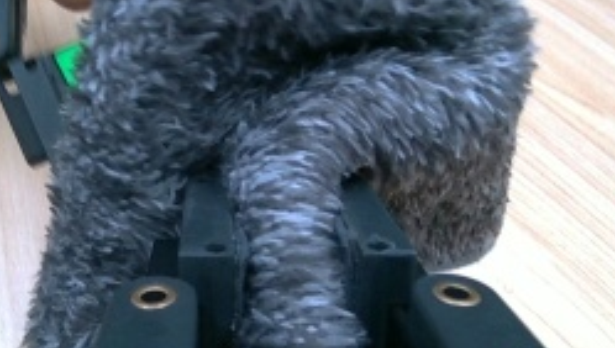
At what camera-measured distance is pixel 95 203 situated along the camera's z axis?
0.080m

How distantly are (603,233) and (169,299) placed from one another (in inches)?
9.18

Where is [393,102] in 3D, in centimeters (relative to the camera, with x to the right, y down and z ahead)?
(1.3, -1.1, 8.3)

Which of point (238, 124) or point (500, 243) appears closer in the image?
point (238, 124)

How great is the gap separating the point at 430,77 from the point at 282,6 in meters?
0.026

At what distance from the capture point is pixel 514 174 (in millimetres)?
266

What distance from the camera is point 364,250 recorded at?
7.3cm

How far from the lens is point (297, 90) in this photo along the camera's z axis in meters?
0.081

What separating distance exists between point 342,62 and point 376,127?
1.1 cm

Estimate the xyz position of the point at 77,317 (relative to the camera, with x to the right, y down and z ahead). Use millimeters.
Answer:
(-36, 23, 81)

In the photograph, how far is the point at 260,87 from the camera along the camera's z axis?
0.266 ft

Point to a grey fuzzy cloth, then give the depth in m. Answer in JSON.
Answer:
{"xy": [297, 85], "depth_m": 0.082}

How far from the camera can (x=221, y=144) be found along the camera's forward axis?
8.1 cm

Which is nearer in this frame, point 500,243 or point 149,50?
point 149,50

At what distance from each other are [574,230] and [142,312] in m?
0.228

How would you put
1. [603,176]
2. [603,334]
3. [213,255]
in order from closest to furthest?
[213,255]
[603,334]
[603,176]

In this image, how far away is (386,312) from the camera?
0.075m

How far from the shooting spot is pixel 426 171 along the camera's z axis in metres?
0.091
